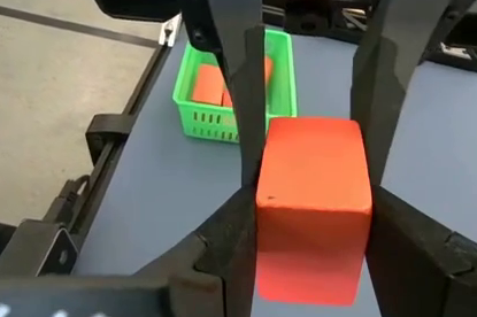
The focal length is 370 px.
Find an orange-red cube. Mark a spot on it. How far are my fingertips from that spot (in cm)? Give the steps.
Where the fingertips would meet: pixel (305, 199), depth: about 10.9 cm
Orange-red cube: pixel (314, 183), depth: about 9.3 cm
Ahead = object depth - fingertip depth = 9.3 - 10.9 = -1.6 cm
Right of the fingertips: about 0.1 cm
Down from the fingertips: about -0.7 cm
Distance = sqrt(ahead^2 + right^2 + down^2) = sqrt((-1.6)^2 + 0.1^2 + (-0.7)^2) = 1.7 cm
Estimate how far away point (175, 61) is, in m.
0.444
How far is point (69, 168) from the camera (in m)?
1.231
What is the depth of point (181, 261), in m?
0.062
